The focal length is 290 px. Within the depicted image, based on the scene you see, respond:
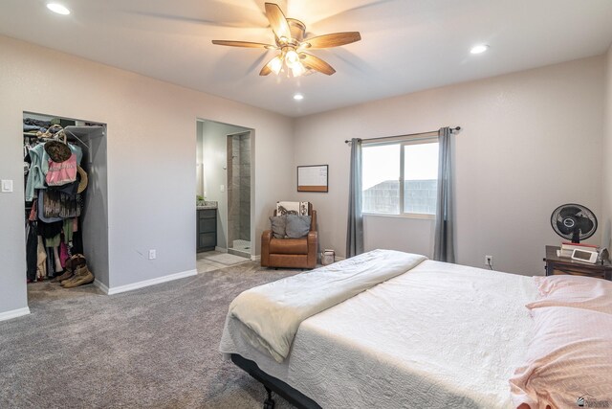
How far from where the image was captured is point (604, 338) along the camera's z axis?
3.44ft

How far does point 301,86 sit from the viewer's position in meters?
3.84

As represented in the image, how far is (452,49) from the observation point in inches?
110

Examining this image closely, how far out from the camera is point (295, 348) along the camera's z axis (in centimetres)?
142

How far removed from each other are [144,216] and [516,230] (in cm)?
452

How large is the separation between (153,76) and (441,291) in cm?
387

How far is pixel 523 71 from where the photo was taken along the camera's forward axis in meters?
3.30

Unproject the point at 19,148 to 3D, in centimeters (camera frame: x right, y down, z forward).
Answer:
(-274, -53, 277)

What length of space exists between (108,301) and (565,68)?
5.53 m

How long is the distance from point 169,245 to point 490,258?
4.13m

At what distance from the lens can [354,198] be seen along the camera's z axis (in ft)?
15.0

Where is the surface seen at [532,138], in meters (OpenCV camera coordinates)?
(2.56, -0.75, 3.27)

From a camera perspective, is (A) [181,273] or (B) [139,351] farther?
(A) [181,273]

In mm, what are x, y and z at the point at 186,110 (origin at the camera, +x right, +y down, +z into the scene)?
(-1644, -1294, 3988)

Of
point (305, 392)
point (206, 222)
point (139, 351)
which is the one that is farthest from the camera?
point (206, 222)

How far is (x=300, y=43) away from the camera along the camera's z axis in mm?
2330

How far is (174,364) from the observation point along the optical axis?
207 cm

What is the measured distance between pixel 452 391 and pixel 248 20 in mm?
2701

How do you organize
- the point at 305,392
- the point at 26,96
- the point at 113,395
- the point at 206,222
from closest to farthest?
the point at 305,392 → the point at 113,395 → the point at 26,96 → the point at 206,222

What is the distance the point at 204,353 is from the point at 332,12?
281cm

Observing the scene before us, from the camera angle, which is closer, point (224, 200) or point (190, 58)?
point (190, 58)

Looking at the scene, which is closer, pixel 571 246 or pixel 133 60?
pixel 571 246

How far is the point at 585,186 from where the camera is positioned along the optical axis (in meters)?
3.02
